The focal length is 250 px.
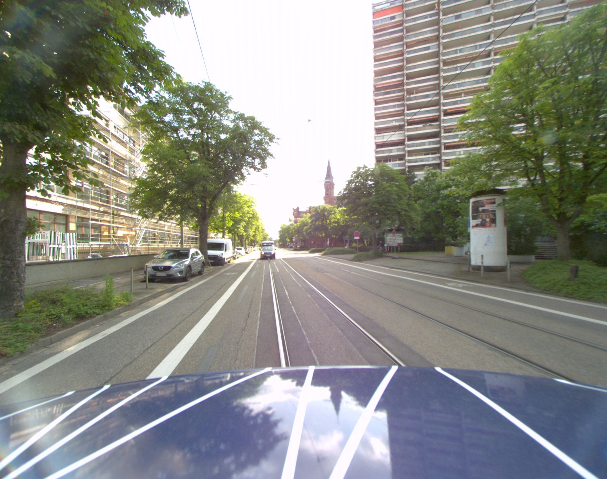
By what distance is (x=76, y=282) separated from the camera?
11706 millimetres

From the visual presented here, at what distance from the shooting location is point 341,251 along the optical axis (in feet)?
120

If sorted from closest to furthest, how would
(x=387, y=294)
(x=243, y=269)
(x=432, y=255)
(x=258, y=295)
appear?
(x=387, y=294) → (x=258, y=295) → (x=243, y=269) → (x=432, y=255)

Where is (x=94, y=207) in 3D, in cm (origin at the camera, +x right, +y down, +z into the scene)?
(-2159, -327, 2648)

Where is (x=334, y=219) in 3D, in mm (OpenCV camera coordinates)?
(6974, -4293, 52181)

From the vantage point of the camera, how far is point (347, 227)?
5022 centimetres

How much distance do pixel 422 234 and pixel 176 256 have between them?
3064 cm

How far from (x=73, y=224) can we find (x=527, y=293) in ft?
108

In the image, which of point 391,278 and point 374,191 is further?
point 374,191

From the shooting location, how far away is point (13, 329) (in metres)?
4.48

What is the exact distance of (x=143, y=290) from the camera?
938cm

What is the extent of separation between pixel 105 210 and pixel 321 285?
29.7m

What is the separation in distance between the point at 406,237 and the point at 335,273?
30.6m

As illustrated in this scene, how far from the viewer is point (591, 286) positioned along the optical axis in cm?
644

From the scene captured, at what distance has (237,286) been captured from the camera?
34.2 feet

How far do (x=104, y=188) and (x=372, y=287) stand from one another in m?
30.1

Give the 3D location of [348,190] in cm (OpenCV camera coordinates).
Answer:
(484, -515, 2564)

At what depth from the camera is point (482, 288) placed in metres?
8.36

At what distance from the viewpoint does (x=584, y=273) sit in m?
7.46

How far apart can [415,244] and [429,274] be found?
23.8 m

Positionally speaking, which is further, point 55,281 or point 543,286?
point 55,281

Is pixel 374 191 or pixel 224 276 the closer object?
pixel 224 276

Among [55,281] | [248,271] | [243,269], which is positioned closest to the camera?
[55,281]
